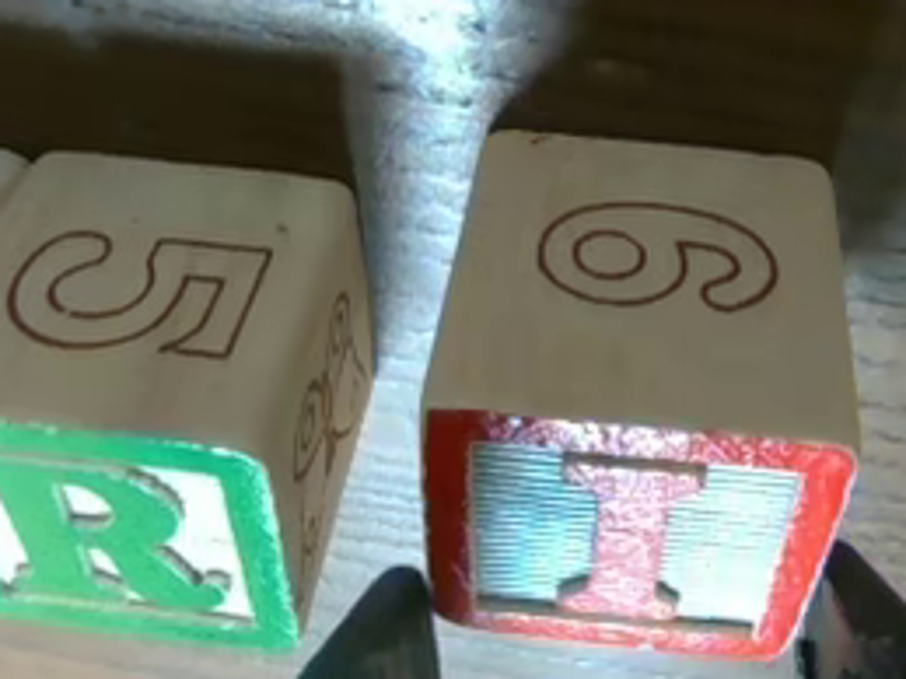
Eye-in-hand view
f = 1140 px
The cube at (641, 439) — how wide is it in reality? 2.9 centimeters
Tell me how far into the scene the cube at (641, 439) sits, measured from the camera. Estimated at 7.6 centimeters.
